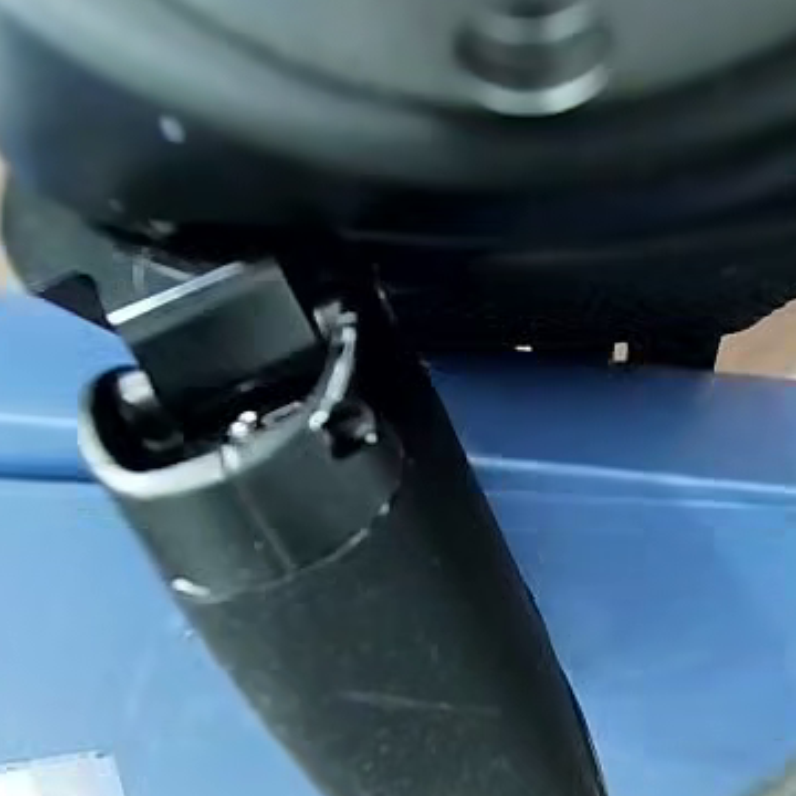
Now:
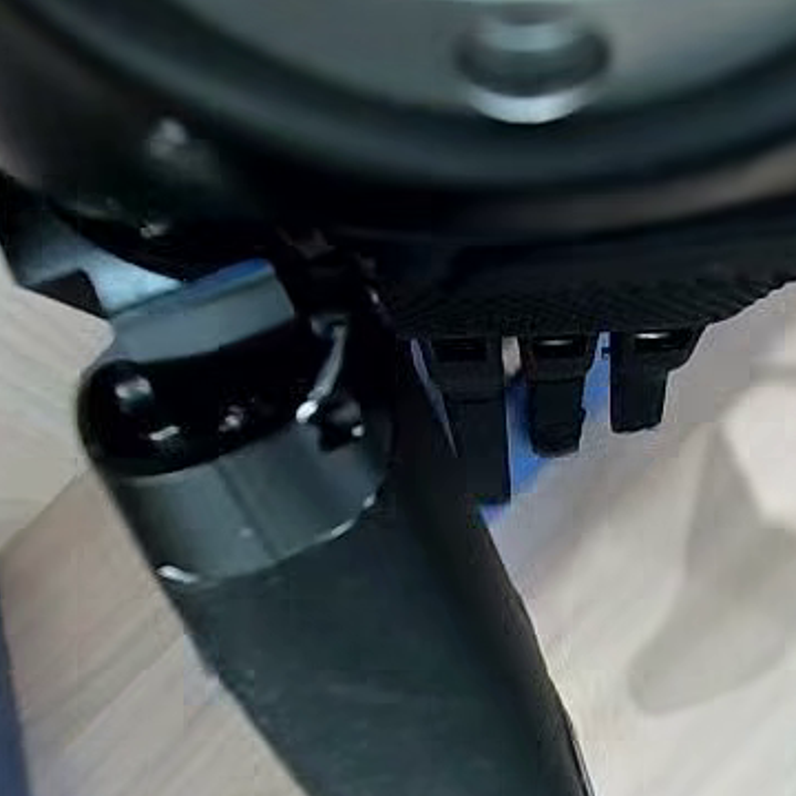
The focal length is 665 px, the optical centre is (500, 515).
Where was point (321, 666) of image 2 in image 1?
on the gripper
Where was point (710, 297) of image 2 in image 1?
on the gripper
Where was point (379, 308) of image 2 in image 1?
on the gripper
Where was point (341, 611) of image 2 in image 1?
on the gripper
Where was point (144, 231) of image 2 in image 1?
on the gripper
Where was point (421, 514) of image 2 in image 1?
on the gripper
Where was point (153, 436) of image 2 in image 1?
on the gripper
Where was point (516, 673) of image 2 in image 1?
on the gripper
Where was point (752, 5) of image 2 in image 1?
on the gripper
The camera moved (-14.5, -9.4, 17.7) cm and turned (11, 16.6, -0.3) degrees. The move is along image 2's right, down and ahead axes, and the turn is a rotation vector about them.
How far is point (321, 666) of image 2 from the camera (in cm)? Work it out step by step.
Match in image 1: it moves with the camera, so can't triangulate
Depth: about 6.6 cm
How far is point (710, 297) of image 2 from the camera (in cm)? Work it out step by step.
Match in image 1: it moves with the camera, so can't triangulate
Depth: about 6.8 cm
